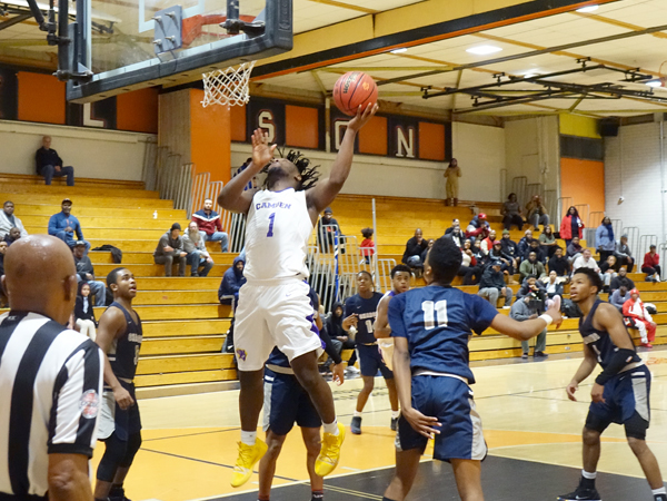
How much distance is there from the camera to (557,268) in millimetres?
20781

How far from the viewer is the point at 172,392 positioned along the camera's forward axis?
40.8 feet

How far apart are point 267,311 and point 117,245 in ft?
38.1

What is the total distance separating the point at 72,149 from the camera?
18.7 metres

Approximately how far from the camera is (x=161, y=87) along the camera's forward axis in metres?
19.7

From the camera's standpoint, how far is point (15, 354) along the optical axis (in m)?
2.29

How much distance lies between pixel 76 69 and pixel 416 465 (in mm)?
4141

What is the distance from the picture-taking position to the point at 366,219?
21.0 m

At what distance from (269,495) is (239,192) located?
7.01 feet

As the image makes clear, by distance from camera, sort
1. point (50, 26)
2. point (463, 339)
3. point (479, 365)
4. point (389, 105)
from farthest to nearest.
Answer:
1. point (389, 105)
2. point (479, 365)
3. point (50, 26)
4. point (463, 339)

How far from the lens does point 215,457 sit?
792cm

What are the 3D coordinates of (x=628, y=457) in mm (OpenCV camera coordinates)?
(2719, 1899, 7695)

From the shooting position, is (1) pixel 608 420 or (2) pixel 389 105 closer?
(1) pixel 608 420

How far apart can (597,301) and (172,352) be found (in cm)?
864

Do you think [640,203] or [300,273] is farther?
[640,203]

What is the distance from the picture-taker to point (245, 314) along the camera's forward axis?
498 cm

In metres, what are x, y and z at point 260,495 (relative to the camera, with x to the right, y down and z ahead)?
(-0.47, 1.60, 5.44)

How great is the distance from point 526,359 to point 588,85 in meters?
9.15

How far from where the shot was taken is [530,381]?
44.4ft

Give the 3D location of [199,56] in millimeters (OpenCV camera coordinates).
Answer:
(-934, -1353, 5828)

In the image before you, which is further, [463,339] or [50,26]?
[50,26]

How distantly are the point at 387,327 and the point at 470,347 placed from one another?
10.1m

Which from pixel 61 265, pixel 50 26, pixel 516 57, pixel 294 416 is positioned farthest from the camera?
pixel 516 57
